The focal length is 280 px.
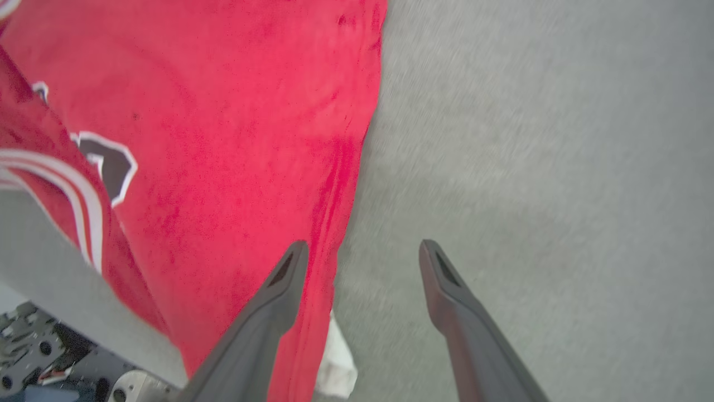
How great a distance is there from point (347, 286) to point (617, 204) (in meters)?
0.200

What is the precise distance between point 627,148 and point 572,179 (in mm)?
49

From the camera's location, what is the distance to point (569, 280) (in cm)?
18.5

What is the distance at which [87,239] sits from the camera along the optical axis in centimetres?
19.2

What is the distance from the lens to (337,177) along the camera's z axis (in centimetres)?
19.0

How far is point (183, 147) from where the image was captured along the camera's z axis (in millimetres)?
191

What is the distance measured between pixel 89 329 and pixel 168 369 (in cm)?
7.7

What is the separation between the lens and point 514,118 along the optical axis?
7.80 inches

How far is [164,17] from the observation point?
19.3 cm

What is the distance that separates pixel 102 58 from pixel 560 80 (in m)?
0.336

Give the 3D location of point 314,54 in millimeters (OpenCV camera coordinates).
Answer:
(-27, -100, 189)

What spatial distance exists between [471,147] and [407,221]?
71mm

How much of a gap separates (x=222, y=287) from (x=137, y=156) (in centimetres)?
10.9

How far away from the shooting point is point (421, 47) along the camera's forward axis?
206 millimetres

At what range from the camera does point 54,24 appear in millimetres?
199

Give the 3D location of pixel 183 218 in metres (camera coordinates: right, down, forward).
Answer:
(-0.117, 0.012, 0.188)

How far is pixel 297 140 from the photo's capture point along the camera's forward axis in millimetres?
190

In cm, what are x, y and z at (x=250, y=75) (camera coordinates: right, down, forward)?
(-7.4, -8.9, 19.5)
